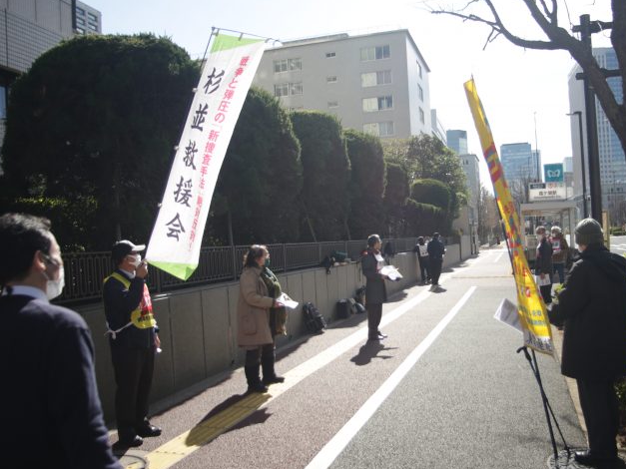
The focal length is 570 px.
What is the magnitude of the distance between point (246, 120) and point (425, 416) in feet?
26.0

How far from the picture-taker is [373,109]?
2274 inches

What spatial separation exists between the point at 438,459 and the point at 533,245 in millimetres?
31186

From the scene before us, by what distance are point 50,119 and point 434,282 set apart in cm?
1420

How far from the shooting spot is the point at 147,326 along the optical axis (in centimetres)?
566

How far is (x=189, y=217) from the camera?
5055 millimetres

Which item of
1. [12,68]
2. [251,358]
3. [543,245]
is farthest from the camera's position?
[12,68]

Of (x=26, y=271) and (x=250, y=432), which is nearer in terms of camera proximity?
(x=26, y=271)

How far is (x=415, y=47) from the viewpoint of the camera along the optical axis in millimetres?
61329

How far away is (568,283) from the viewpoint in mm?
4070

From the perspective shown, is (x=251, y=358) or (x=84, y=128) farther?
(x=84, y=128)

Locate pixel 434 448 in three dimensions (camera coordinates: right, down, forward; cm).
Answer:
(103, 181, 469)

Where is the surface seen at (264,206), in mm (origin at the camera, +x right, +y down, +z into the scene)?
(-1019, -614, 12514)

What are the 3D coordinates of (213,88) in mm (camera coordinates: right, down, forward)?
(-958, -1435, 5761)

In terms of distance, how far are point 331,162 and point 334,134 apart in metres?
0.84

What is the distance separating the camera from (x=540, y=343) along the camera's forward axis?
4234 millimetres

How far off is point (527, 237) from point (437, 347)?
3256cm

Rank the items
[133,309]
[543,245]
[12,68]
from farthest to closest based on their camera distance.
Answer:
1. [12,68]
2. [543,245]
3. [133,309]

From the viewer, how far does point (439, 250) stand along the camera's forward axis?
830 inches

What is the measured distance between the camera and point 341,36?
59.8 meters

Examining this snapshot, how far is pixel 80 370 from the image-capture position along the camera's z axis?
203cm

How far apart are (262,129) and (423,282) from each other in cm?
1268

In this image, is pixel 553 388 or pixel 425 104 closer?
pixel 553 388
